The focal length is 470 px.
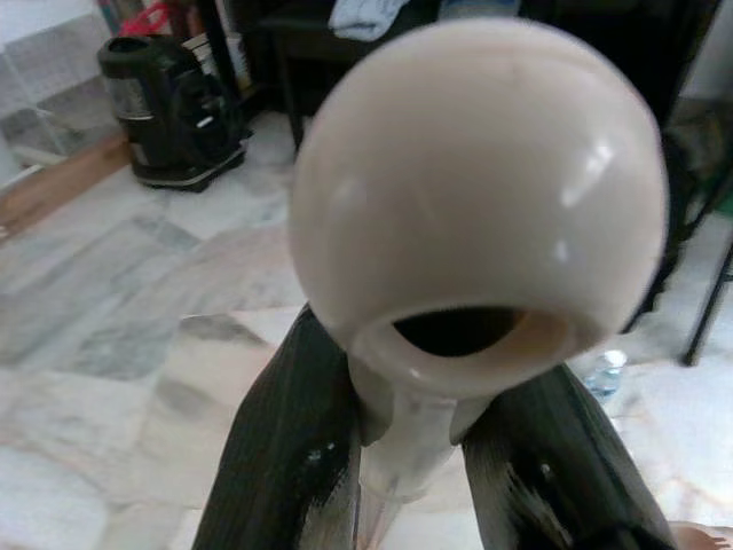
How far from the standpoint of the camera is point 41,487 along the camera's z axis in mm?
799

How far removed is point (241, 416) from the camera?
0.225 feet

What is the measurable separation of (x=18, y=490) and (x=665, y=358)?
3.899 ft

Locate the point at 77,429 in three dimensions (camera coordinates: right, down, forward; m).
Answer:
(-0.544, 0.287, 0.862)

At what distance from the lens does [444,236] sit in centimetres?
5.4

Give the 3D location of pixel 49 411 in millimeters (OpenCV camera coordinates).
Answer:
(-612, 263, 888)

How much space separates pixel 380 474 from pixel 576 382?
4.7 centimetres

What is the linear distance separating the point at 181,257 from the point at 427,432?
1211 mm

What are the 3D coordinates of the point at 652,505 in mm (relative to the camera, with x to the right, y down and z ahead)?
(40, 33, 66)

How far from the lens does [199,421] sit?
2.819ft

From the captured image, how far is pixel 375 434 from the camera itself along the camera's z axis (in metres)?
0.073

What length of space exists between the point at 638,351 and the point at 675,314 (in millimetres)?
139

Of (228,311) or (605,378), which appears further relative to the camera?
(228,311)

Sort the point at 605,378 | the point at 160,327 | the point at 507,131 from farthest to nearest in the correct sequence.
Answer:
the point at 160,327, the point at 605,378, the point at 507,131

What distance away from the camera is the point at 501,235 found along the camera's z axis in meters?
0.054

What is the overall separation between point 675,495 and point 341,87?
0.898 meters

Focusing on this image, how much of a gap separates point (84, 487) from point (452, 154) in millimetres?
969

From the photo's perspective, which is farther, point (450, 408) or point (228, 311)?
point (228, 311)

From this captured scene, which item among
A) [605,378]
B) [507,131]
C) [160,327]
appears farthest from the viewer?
[160,327]

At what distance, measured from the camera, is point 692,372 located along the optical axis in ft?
2.846

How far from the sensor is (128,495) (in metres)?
0.782

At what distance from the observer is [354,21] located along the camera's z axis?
1.021 m
